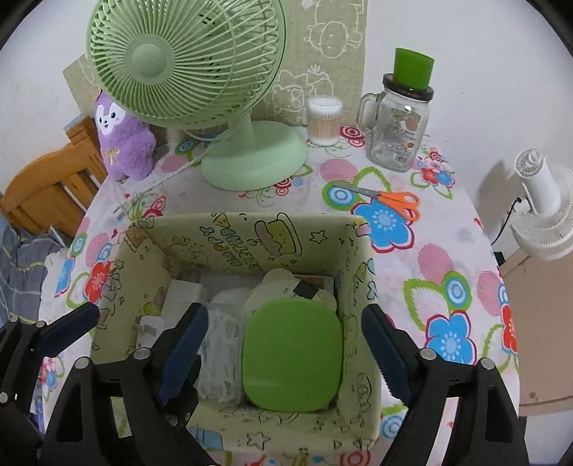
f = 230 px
Prompt: What distance is there between the point at 233,283 and the point at 233,157 in cm?
Response: 19.7 cm

Prompt: From this vantage point, how far off is the point at 233,157 in cm?
Response: 32.8 cm

Prompt: the camera and the point at 233,283 less than 30 cm apart?
Response: yep

Prompt: Of the two, the point at 207,422 and the point at 131,320, which is closest to the camera?
Response: the point at 207,422

